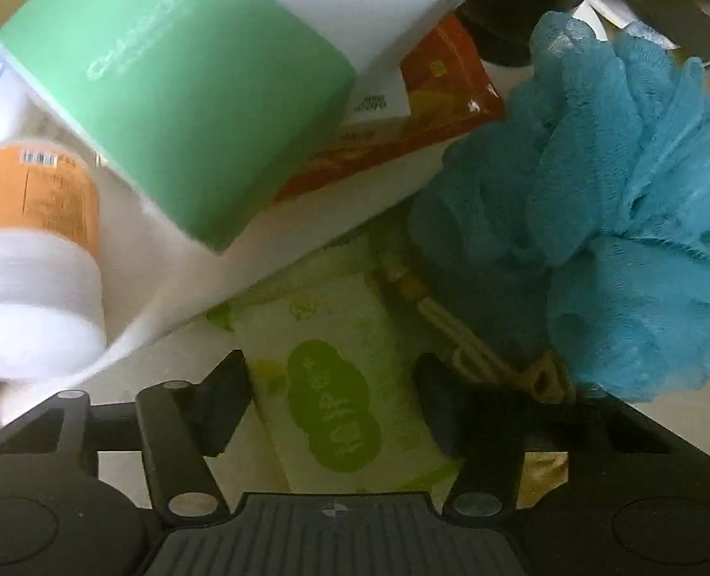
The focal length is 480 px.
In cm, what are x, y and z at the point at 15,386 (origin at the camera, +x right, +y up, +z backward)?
(-11.1, -3.5, -12.7)

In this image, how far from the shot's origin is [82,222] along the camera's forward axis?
11.3cm

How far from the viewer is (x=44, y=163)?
0.107 m

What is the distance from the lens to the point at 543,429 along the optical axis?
88mm

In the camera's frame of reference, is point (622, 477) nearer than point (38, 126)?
Yes

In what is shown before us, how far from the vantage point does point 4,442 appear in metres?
0.068

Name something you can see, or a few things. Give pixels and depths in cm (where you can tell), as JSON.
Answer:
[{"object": "blue bath pouf", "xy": [597, 210]}, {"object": "green tissue pack", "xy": [210, 94]}, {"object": "white tray", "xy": [210, 288], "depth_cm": 14.4}, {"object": "white bottle", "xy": [22, 262]}, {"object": "green-and-white wipes packet", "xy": [339, 404]}]

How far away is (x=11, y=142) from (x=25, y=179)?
0.017 metres

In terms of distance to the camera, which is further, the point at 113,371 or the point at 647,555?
the point at 113,371

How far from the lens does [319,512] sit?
6.1 centimetres

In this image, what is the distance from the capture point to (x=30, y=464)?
0.061 meters

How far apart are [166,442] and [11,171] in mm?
85

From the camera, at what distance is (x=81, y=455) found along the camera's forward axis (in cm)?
6.9

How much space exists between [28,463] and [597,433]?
10.0 centimetres

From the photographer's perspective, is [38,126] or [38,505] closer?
[38,505]

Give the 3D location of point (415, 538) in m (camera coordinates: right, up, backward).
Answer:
(0.008, -0.032, -0.055)

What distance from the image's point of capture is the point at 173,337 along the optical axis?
0.155 meters

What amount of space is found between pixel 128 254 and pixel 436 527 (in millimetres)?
122
